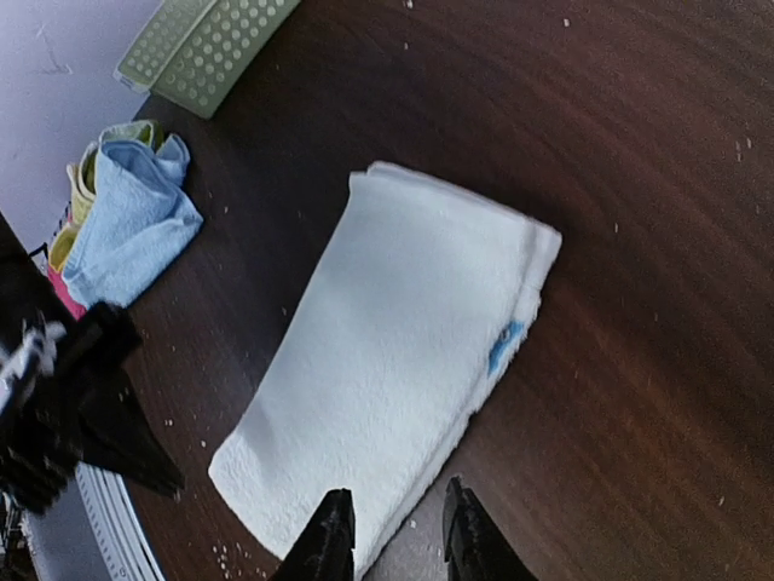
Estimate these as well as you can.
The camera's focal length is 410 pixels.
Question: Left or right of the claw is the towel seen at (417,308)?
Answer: right

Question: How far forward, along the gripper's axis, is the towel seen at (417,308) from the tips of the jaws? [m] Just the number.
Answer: 0.132

